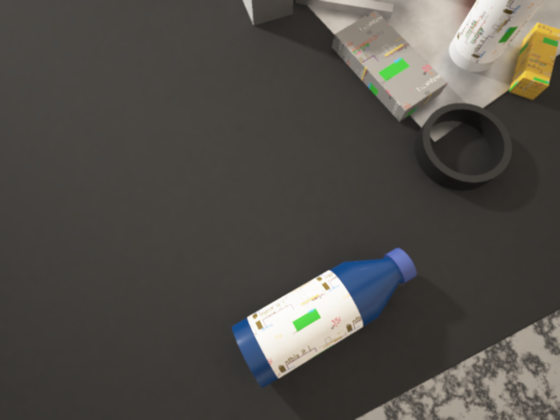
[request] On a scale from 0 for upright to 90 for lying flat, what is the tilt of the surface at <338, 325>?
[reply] 56°
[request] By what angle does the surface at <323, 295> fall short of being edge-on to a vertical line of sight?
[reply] 65°
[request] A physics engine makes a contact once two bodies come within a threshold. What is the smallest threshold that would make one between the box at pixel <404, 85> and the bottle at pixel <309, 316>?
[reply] 15.1 centimeters
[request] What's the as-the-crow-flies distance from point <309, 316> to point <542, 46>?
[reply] 39.7 centimeters
